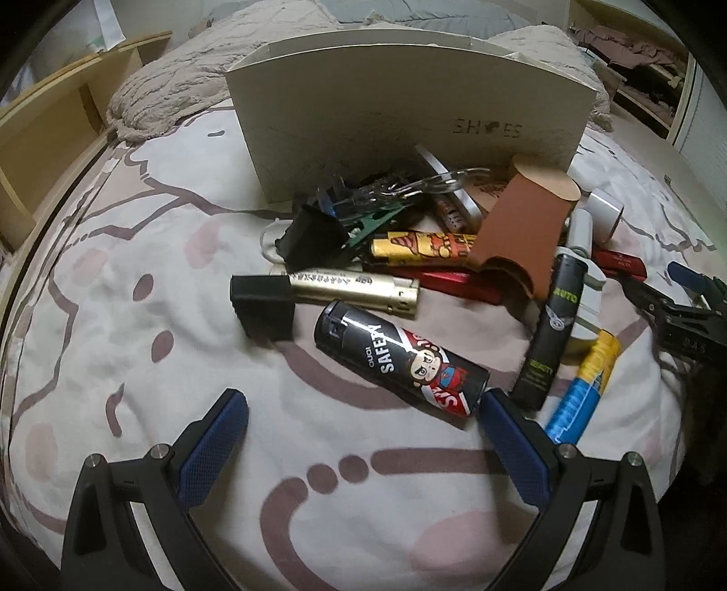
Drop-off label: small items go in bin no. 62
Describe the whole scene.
A pile of small objects, including lighters, little black boxes and metal items, lies on a patterned white bedsheet. A large pale box with SHOES written on it stands behind them, with rumpled bedding and wooden shelves in the background. Dark gripper fingers with blue pads reach in from the bottom of the photo.
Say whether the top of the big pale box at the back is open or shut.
Open
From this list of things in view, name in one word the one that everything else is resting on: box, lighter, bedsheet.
Bedsheet
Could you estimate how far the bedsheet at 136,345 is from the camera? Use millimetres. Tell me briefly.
Close to 126 millimetres.
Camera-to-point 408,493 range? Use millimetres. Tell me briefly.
Depth: 93 millimetres.
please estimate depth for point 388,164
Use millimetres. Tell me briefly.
I'd estimate 189 millimetres.
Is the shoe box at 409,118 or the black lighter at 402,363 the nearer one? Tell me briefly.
I'd say the black lighter.
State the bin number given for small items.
Bin no. 62
